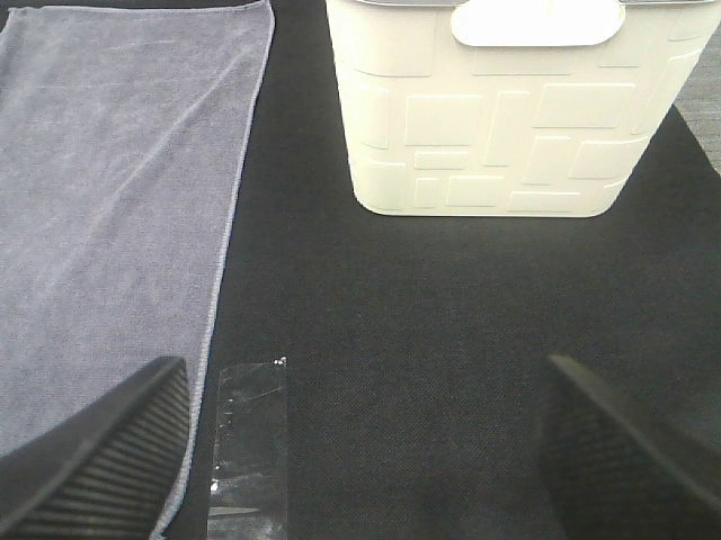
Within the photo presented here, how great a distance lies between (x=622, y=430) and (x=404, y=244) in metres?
0.342

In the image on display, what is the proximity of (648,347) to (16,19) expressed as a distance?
69.0 centimetres

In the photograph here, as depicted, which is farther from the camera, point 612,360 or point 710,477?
point 612,360

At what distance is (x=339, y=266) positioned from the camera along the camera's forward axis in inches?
16.37

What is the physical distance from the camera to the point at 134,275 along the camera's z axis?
41.2cm

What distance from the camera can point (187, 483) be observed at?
1.061 ft

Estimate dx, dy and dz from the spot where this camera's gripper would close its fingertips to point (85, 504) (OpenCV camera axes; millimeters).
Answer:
(-37, 3, -44)

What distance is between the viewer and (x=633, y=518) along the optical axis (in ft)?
0.271

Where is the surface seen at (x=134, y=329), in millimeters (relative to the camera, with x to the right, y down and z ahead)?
(-154, 53, 385)

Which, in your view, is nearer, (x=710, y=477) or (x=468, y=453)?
(x=710, y=477)

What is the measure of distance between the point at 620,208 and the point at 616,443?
1.312ft

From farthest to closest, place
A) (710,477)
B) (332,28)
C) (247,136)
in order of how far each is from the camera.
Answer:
(247,136) > (332,28) > (710,477)

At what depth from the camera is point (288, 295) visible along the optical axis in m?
0.401

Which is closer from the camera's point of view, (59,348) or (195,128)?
(59,348)

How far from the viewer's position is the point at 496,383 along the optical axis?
35.9cm

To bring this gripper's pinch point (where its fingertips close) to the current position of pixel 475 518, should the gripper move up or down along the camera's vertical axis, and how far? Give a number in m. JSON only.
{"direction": "down", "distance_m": 0.115}

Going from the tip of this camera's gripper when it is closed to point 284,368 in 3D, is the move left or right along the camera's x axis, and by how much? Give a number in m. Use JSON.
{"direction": "left", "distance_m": 0.050}

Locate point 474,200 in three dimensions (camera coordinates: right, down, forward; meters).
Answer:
(0.085, -0.037, 0.420)

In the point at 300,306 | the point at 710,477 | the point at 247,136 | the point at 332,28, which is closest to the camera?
the point at 710,477

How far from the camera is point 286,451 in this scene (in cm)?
33.4

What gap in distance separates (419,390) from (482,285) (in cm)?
9.4

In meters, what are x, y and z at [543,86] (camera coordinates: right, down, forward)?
(0.104, -0.094, 0.324)

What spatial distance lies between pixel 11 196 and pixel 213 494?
305 mm

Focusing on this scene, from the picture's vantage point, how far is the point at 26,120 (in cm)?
51.9

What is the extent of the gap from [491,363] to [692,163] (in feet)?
0.873

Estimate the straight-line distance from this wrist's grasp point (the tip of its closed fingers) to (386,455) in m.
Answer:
0.230

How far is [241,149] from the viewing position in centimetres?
49.3
